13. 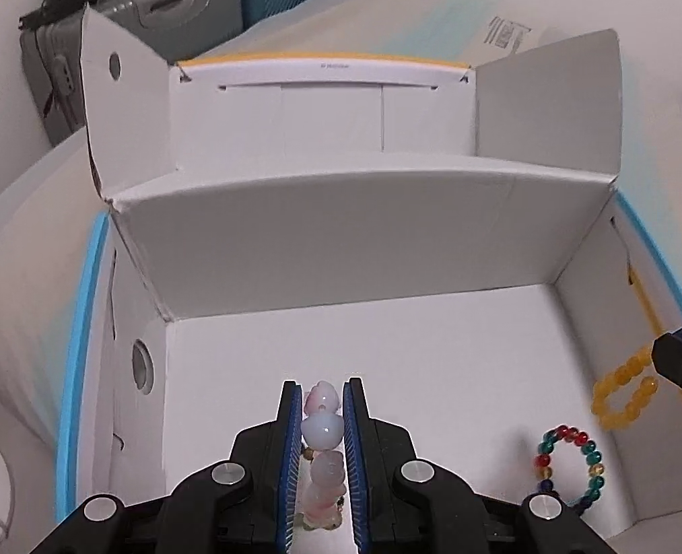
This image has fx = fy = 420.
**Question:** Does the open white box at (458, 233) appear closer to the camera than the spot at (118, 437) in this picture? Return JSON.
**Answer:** {"answer": false}

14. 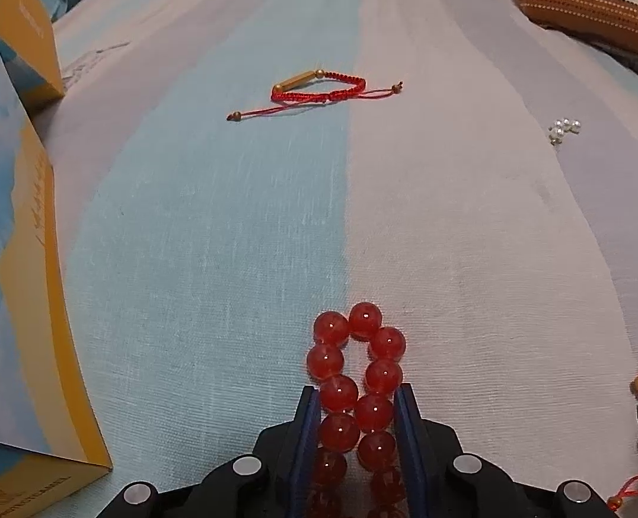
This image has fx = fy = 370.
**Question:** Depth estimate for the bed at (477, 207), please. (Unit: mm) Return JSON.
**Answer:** {"answer_mm": 180}

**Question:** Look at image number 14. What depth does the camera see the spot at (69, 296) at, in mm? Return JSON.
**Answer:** {"answer_mm": 156}

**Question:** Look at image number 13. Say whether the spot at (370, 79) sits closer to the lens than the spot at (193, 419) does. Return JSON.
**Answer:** {"answer": false}

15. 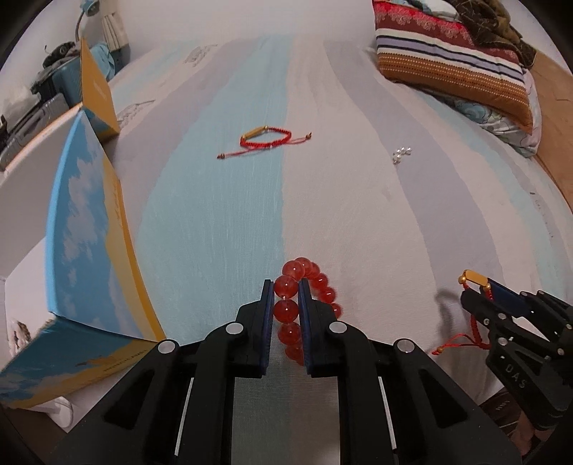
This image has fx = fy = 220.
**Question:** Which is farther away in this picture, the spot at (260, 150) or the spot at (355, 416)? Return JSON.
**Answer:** {"answer": "spot at (260, 150)"}

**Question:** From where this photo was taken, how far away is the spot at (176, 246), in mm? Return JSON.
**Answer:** {"answer_mm": 186}

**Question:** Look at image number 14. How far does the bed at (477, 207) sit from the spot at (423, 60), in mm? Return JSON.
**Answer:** {"answer_mm": 213}

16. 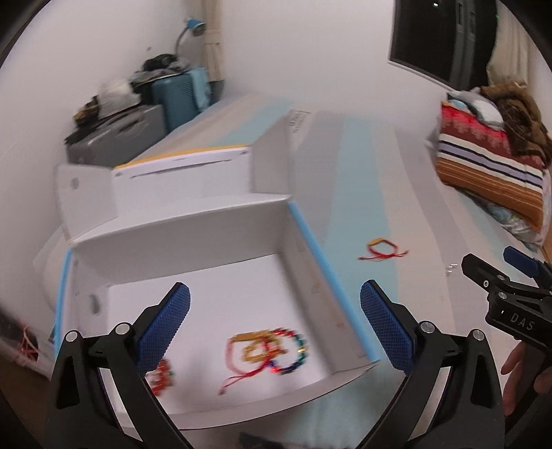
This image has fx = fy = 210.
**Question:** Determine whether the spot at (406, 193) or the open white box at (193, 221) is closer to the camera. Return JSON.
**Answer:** {"answer": "open white box at (193, 221)"}

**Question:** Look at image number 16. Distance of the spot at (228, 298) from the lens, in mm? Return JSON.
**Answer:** {"answer_mm": 303}

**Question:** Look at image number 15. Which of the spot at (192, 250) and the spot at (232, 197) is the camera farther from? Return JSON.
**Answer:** {"answer": "spot at (232, 197)"}

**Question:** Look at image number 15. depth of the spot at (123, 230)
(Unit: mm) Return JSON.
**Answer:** {"answer_mm": 176}

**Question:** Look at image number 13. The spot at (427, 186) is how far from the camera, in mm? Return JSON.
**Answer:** {"answer_mm": 232}

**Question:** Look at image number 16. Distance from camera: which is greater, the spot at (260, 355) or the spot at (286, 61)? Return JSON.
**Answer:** {"answer": "spot at (286, 61)"}

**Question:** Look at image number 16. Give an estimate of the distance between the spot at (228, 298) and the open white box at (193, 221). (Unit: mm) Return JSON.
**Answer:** {"answer_mm": 128}

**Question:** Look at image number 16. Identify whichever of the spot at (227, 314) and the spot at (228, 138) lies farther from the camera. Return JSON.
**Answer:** {"answer": "spot at (228, 138)"}

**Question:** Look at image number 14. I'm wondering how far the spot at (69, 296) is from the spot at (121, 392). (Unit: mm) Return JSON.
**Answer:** {"answer_mm": 65}

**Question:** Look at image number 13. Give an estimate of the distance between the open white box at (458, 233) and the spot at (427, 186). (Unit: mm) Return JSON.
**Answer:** {"answer_mm": 51}

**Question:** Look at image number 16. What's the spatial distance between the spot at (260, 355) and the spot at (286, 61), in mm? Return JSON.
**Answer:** {"answer_mm": 1309}

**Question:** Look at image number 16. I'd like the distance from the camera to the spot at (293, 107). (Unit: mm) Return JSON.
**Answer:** {"answer_mm": 1020}

